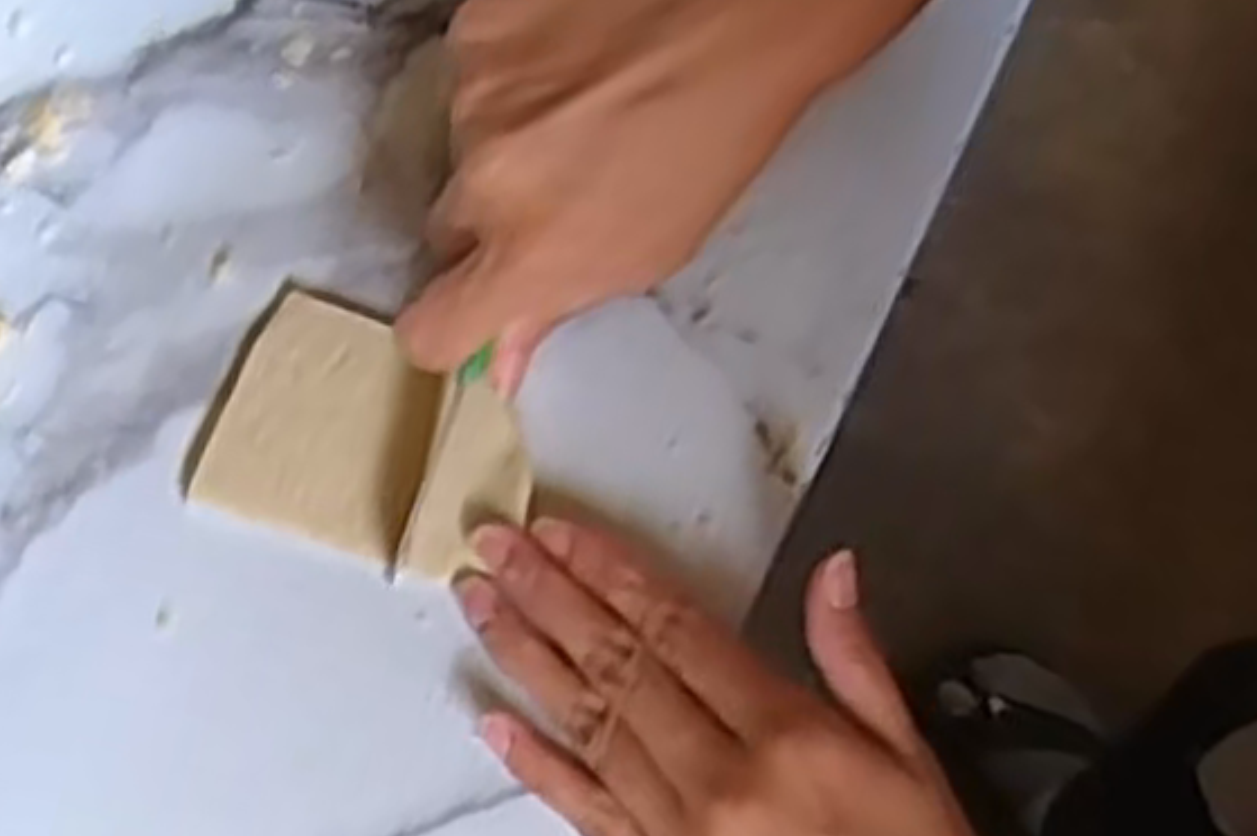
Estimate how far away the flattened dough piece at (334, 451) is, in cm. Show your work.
Endpoints: (218, 390), (532, 500)
Actual span ≈ 8.5 cm
Apparent span = √((532 − 218)² + (500 − 390)²) = 333 px
Focal length ≈ 1710 px
Distance = focal length × actual span / apparent span = 1710 × 8.5 / 333 = 43.6 cm
